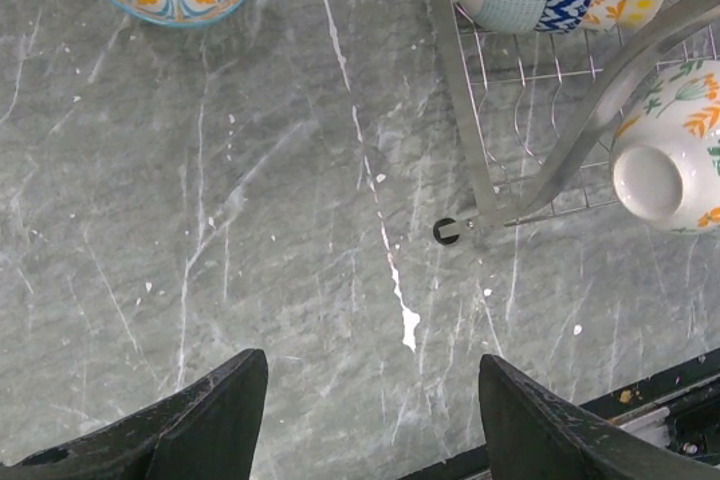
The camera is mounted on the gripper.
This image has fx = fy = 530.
From the camera's view, does the white bowl at (676, 180) sit to the right or to the left of the dish rack at (535, 99)?
Answer: right
Image question: is the dish rack at (535, 99) up or down from the white bowl at (676, 180)?
Answer: up
relative to the camera, is the dish rack at (535, 99) farther or closer than the white bowl at (676, 180)?
Answer: farther
